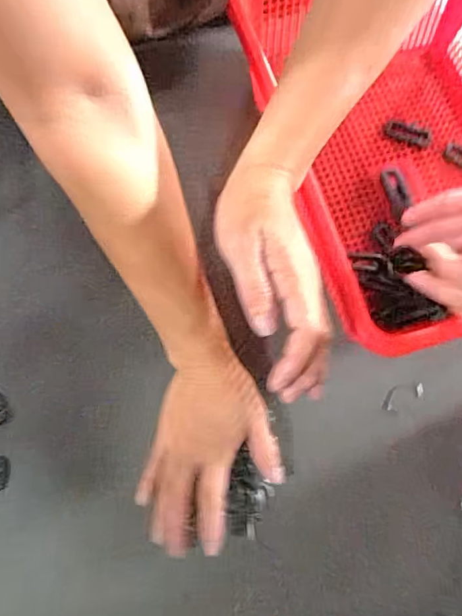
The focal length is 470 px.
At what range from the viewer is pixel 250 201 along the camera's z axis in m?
0.284

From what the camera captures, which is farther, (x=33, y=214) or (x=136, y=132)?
(x=33, y=214)

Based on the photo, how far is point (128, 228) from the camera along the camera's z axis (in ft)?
1.033

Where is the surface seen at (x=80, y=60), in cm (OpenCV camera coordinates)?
(-8.1, -13.3, 25.7)

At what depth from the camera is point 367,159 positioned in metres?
0.492

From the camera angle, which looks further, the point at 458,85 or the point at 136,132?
the point at 458,85

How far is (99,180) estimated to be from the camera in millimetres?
297

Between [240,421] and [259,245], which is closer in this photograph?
[259,245]

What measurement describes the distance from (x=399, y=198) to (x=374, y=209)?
1.05 inches

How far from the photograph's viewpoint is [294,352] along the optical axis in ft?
0.905

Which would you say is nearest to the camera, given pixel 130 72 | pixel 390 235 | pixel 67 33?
pixel 67 33

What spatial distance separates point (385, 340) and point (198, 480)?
0.183 meters

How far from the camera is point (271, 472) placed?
38.4 cm

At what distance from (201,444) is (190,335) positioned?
0.295 feet

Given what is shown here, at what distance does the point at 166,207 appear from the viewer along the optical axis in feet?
1.057

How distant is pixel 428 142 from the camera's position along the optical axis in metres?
0.492

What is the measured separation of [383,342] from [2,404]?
13.22 inches

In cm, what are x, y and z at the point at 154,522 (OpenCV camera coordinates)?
(-6.2, 17.5, 38.2)

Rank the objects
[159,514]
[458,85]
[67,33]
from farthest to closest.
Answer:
[458,85]
[159,514]
[67,33]

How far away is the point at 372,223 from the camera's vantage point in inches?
18.49

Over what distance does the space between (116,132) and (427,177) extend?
335 mm

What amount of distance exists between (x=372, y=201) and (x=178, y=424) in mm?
292

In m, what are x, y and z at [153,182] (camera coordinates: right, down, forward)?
(-0.051, -0.083, 0.312)
